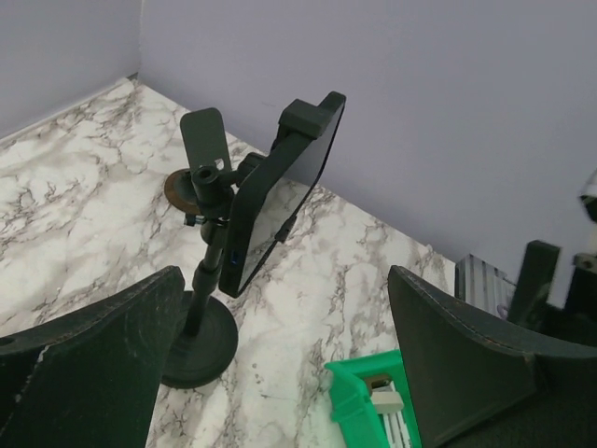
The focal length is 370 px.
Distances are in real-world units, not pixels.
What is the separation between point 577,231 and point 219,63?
2.281ft

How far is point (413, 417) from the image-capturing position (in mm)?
458

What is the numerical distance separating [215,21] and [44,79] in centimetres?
27.3

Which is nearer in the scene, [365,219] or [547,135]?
[547,135]

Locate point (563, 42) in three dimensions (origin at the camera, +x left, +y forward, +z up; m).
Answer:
(-0.344, 0.474, 0.244)

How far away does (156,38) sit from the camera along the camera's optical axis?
25.80 inches

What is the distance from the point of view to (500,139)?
1.884ft

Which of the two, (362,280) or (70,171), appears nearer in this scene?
(70,171)

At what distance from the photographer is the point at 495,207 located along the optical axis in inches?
25.67

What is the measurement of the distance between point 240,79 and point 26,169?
14.22 inches

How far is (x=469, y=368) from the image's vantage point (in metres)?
0.077

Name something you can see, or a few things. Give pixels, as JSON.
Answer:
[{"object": "phone", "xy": [280, 195]}]

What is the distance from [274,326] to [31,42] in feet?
1.577

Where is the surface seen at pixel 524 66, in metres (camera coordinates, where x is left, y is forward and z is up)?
(-0.311, 0.503, 0.225)

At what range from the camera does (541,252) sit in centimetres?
26.9

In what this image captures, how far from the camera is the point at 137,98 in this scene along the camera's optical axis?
0.649m

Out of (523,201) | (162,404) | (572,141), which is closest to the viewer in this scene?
(162,404)

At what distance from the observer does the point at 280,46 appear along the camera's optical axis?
59.3 cm
